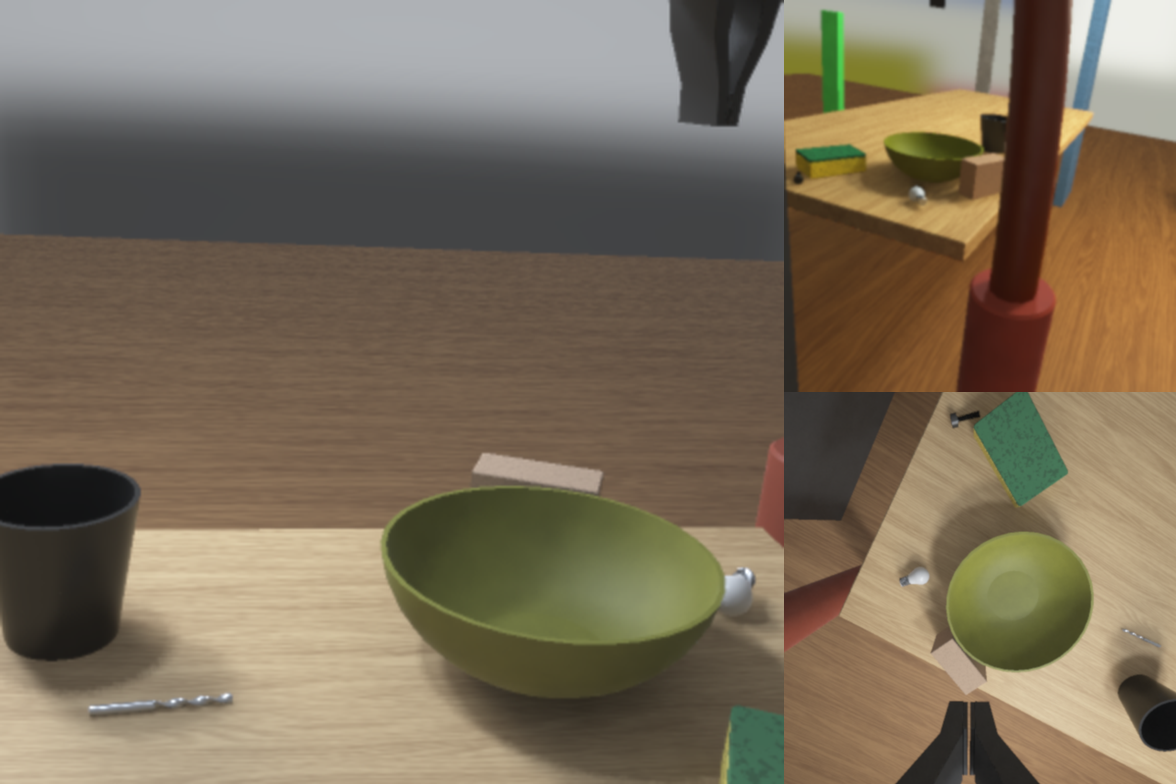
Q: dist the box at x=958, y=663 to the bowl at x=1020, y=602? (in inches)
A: 4.9 in
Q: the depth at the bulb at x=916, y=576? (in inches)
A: 14.4 in
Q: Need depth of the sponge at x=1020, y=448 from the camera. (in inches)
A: 12.8 in
